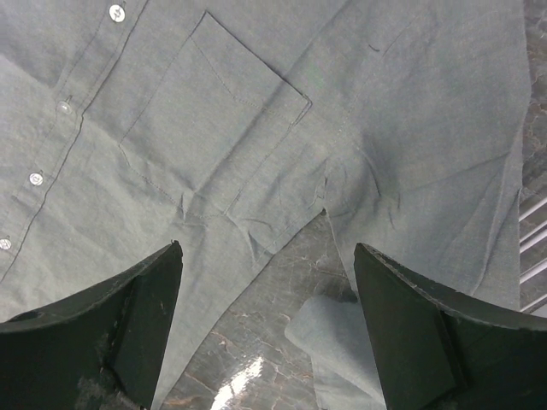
If this photo were turned upside down, which would then appear lower in it: the chest pocket or the button seen at (118,14)?
the button
Which side edge of the image is the button seen at (118,14) not close to, left or right?
right
Would choosing the chest pocket be an error if the request was for whichever of the chest pocket and the button seen at (118,14) is further left in the image?
yes
A horizontal line sweeps up the photo from the bottom edge. Which of the chest pocket or the button seen at (118,14) does it touch first?
the chest pocket
